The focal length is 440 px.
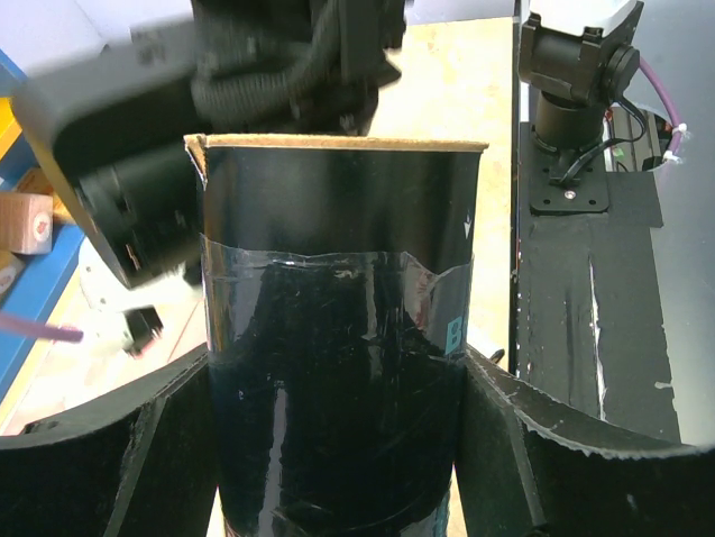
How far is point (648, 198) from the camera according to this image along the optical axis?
399 millimetres

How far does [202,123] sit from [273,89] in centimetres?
2.5

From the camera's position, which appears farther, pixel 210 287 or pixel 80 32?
pixel 80 32

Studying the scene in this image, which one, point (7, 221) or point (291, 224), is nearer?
point (291, 224)

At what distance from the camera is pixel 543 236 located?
407 mm

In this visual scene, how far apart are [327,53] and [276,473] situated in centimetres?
11.9

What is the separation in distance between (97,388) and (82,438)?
1.346 ft

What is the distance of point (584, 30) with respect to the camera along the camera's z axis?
12.57 inches

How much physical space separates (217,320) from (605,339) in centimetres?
34.1

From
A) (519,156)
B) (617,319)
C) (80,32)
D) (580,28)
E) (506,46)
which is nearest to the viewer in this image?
(580,28)

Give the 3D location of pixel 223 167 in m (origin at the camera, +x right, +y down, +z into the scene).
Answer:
(-0.025, -0.019, 0.083)

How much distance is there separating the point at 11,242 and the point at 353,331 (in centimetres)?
58.4

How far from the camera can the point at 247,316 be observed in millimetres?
89

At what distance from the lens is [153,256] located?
14.2 cm

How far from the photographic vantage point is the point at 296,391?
8.8cm

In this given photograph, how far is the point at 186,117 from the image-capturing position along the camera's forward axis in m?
0.136

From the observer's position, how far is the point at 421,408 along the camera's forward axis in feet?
0.312

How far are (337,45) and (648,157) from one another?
0.412 metres

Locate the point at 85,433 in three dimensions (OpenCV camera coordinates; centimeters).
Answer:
(-4.2, 2.6, 6.8)

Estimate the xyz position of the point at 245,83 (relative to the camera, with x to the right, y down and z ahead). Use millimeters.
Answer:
(-35, -57, 136)

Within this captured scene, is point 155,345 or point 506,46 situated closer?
point 155,345

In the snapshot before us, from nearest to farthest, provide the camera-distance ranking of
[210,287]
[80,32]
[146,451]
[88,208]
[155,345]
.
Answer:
[146,451]
[210,287]
[88,208]
[155,345]
[80,32]

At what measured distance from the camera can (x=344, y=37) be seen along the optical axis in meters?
0.133
